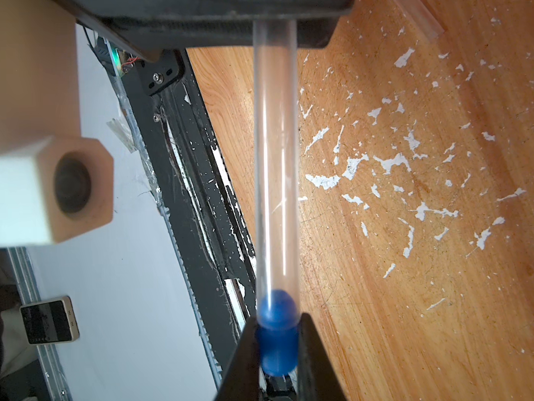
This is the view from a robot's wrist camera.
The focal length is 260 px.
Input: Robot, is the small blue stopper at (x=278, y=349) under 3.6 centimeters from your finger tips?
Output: Yes
